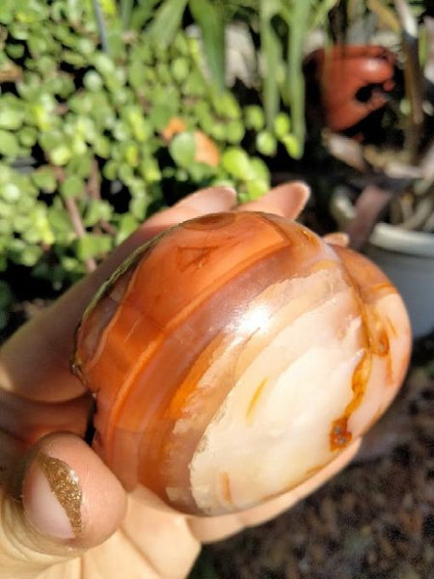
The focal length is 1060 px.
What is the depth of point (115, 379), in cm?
22.0
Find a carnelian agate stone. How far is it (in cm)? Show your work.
Pixel: (239, 360)
Edge pixels: (97, 418), (398, 296)
Apparent size = √((398 - 97)² + (418 - 296)²) = 325 px
Physical size ≈ 6.8 cm
Depth = focal length × physical size / apparent size = 1060 × 6.8 / 325 = 22.2 cm
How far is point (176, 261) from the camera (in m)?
0.221
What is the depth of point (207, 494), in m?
0.231
